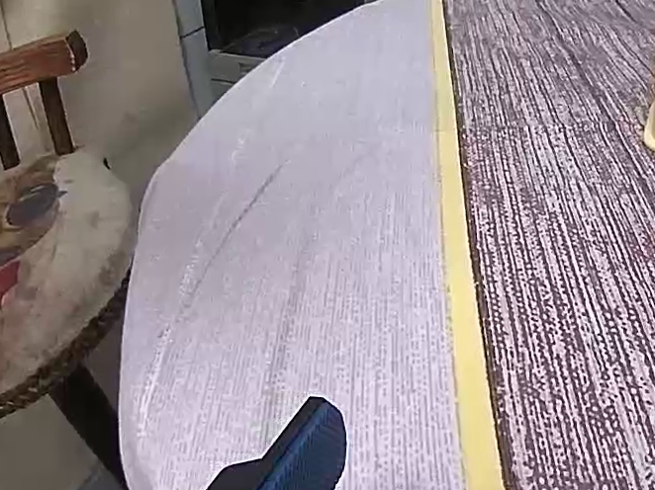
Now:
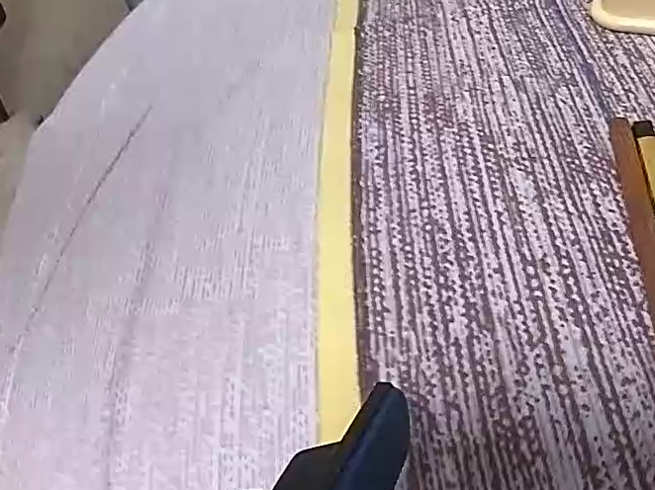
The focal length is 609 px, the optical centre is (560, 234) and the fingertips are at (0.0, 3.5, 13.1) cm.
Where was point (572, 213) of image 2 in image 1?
[635, 281]
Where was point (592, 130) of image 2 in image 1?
[647, 227]
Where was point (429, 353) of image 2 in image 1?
[539, 363]
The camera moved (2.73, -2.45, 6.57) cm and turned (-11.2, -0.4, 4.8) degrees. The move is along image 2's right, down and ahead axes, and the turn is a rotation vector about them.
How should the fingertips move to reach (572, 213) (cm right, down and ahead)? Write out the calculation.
In image 1: (635, 281)
Lens distortion: small
Without the rotation = (635, 281) rotated by (11.2, 0.4, -4.8) degrees = (638, 155)
Disparity in x = 638 - 572 = 66 px
Pixels from centre = 638 - 560 = 78 px
Depth = (focal length * move right - pixels from centre * move ahead) / disparity = (609 * 2.73 - 78 * 6.57) / 66 = (1662.57 - 512.46) / 66 = 1150.11 / 66 = 17.4 cm
Right of the camera = (x - centre x) * depth / focal length = (572 - 560) * 17.4 / 609 = 0.3 cm
Down from the camera = (y - centre y) * depth / focal length = (213 - 234) * 17.4 / 609 = -0.6 cm
From the fingertips = (right, down, depth) - fingertips = (0.3, -0.6, 17.4) - (0.0, 3.5, 13.1) = (0.3, -4.1, 4.3) cm
Between the fingers? no
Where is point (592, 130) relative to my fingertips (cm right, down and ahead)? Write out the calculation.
In image 1: (647, 227)
Lens distortion: small
Without the rotation = (647, 227) rotated by (11.2, 0.4, -4.8) degrees = (647, 98)
Disparity in x = 647 - 592 = 55 px
Pixels from centre = 647 - 560 = 87 px
Depth = (focal length * move right - pixels from centre * move ahead) / disparity = (609 * 2.73 - 87 * 6.57) / 55 = (1662.57 - 571.59) / 55 = 1090.98 / 55 = 19.8 cm
Right of the camera = (x - centre x) * depth / focal length = (592 - 560) * 19.8 / 609 = 1.0 cm
Down from the camera = (y - centre y) * depth / focal length = (130 - 234) * 19.8 / 609 = -3.4 cm
From the fingertips = (right, down, depth) - fingertips = (1.0, -3.4, 19.8) - (0.0, 3.5, 13.1) = (1.0, -6.9, 6.7) cm
Between the fingers? no
